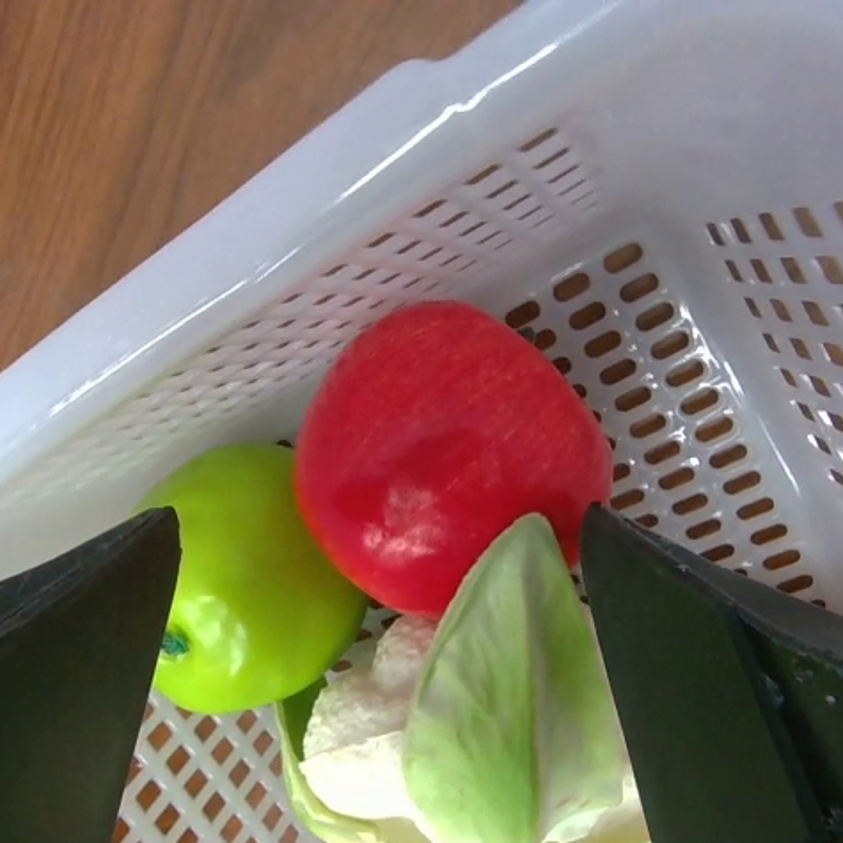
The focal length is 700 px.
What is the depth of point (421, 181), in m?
0.108
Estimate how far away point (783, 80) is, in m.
0.095
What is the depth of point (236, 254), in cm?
11.7
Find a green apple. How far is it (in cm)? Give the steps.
Location: (265, 613)
Endpoints: (177, 472), (286, 695)
Span in the image = √((286 − 177)² + (695 − 472)²) = 248 px
Physical span ≈ 7.0 cm
Depth = focal length × physical span / span in the image = 700 × 7.0 / 248 = 19.8 cm
